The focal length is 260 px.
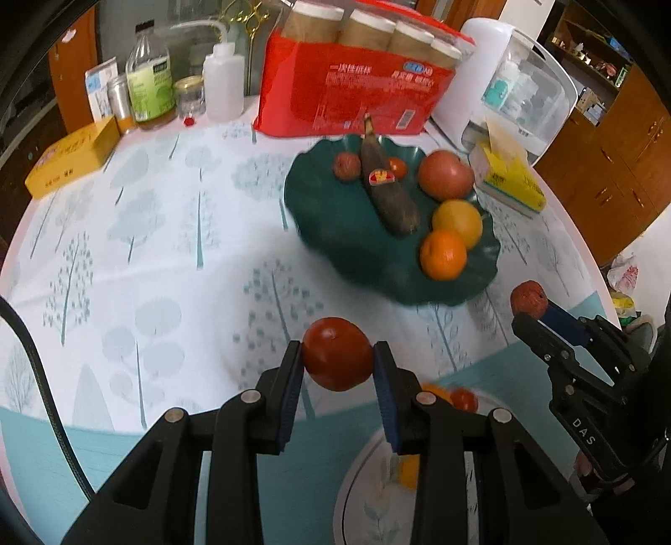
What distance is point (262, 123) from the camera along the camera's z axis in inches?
11.33

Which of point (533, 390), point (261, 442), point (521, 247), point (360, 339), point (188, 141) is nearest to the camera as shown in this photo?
point (261, 442)

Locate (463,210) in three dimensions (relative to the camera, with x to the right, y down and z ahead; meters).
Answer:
(0.128, -0.073, 0.224)

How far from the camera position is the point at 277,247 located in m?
0.222

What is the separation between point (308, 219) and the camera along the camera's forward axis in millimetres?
221

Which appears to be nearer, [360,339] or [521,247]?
[360,339]

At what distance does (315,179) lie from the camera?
0.256 meters

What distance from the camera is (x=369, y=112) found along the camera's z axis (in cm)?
30.0

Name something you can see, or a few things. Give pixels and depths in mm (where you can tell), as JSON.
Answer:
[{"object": "yellow tin", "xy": [71, 154]}, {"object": "white plate", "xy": [369, 486], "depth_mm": 143}, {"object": "small red tomato", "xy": [337, 353], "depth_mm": 107}, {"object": "dark green leaf plate", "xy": [331, 218], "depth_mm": 242}]

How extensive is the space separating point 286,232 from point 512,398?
0.913 ft

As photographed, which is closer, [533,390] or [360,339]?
[360,339]

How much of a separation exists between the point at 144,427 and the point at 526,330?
28.1 centimetres

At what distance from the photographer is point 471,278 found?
0.756 feet

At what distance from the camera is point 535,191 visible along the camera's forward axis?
0.308m

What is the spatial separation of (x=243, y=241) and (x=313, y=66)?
0.683 feet

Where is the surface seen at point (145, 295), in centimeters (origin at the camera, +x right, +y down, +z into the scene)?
(-15.9, 1.0, 17.6)

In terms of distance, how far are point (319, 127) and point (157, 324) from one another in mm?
304

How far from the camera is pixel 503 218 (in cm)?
32.2
